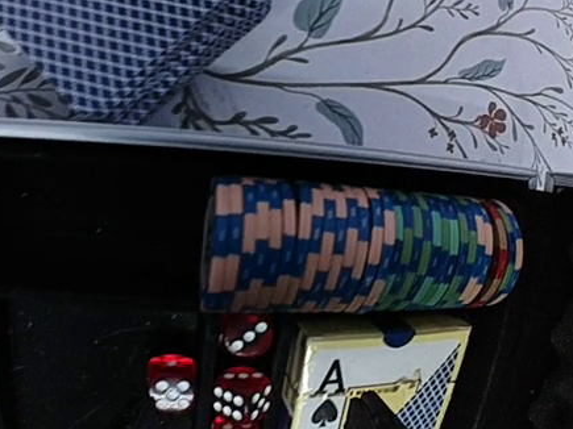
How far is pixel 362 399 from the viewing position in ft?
0.295

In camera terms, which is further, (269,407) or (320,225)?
(269,407)

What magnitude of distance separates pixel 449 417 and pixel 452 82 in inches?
5.30

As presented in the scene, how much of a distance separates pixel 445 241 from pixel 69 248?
113 millimetres

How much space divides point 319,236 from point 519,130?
12.8 cm

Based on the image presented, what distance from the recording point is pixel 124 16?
0.357ft

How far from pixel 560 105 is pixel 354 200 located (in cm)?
14.5

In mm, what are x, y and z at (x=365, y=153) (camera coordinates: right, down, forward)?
(23, -17, 128)

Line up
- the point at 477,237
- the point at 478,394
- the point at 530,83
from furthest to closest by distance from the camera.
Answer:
the point at 530,83, the point at 478,394, the point at 477,237

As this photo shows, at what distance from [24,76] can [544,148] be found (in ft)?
0.726

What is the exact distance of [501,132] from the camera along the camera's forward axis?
18.1 cm

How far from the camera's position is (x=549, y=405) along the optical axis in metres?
0.145

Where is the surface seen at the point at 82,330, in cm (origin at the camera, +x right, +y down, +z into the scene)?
(-6.6, 3.9, 13.4)

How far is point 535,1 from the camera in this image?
179 millimetres

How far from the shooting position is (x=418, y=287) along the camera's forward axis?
0.128 metres

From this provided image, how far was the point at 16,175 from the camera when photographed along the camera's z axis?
0.390 ft

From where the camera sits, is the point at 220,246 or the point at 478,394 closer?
the point at 220,246

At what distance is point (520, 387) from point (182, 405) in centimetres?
12.8

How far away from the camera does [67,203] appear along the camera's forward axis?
12.5cm

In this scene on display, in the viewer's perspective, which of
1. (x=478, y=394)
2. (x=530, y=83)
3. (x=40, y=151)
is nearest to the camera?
(x=40, y=151)

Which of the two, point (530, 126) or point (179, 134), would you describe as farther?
point (530, 126)

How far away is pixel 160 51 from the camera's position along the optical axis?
0.375 feet

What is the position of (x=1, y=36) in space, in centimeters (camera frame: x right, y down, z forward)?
(-9.4, -5.9, 11.9)
